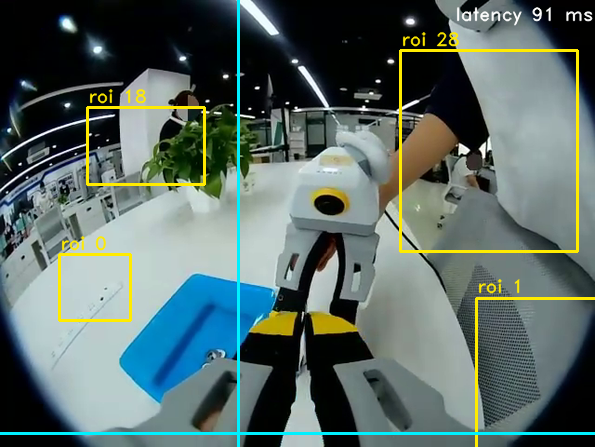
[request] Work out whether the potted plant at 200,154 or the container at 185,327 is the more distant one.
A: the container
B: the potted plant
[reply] B: the potted plant
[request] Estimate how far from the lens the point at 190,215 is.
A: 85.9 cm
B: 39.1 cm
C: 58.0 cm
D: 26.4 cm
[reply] C: 58.0 cm
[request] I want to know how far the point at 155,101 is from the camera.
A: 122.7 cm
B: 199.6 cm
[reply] B: 199.6 cm
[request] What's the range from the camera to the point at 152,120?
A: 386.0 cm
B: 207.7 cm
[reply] B: 207.7 cm
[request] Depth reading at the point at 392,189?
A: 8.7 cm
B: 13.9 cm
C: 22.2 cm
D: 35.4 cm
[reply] C: 22.2 cm
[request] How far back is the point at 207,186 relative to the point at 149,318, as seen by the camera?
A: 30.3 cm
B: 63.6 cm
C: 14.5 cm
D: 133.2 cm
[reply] A: 30.3 cm
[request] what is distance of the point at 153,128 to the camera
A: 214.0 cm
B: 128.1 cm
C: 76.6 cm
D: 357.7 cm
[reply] A: 214.0 cm
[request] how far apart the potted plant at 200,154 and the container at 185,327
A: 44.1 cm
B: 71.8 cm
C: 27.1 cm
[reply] A: 44.1 cm
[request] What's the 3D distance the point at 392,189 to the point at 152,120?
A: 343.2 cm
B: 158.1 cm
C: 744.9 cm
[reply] A: 343.2 cm
